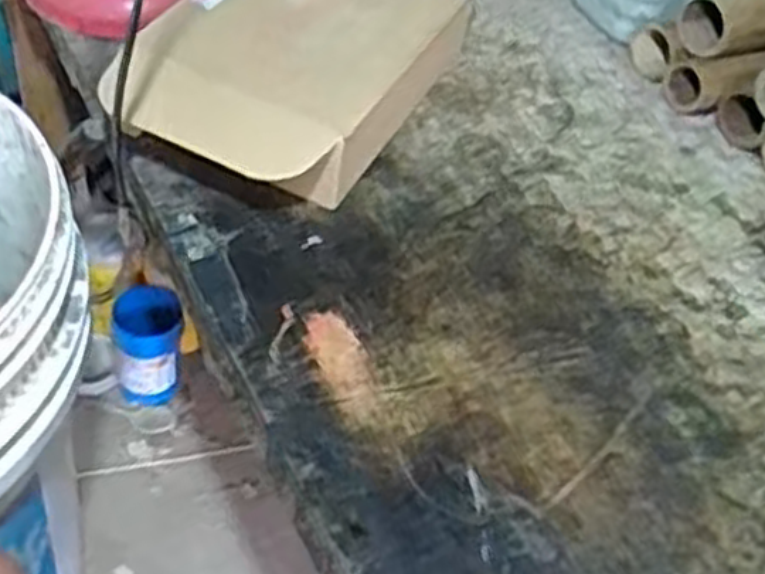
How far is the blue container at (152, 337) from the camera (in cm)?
128.0
